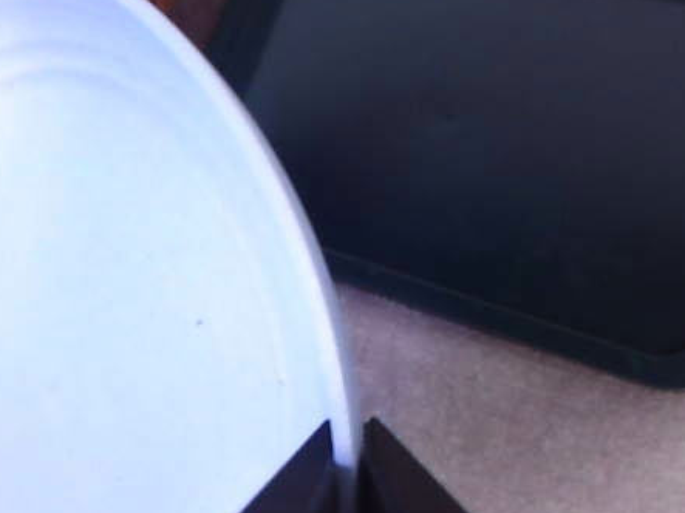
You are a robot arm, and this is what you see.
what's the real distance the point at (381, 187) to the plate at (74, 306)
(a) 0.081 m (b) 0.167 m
b
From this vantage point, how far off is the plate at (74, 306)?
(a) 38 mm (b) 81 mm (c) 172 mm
c
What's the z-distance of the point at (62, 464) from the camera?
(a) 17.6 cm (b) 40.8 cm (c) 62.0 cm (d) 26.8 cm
a
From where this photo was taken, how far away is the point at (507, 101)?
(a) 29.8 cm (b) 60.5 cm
a
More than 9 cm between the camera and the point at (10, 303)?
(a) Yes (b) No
a
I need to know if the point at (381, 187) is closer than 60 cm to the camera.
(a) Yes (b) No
a
